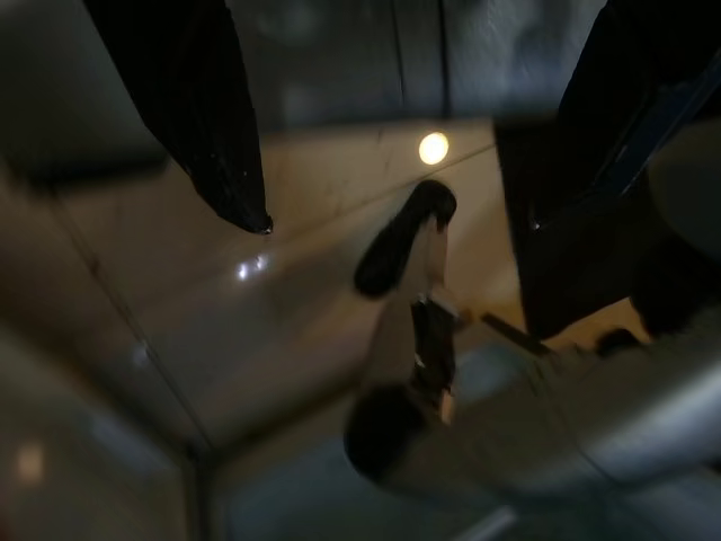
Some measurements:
point 238,267 distance from viewpoint (mm) = 589
range to point 549,448 (mm) = 282
greater camera distance (point 273,266, point 589,191) = point 273,266
point 590,318 depth value (mm) = 760
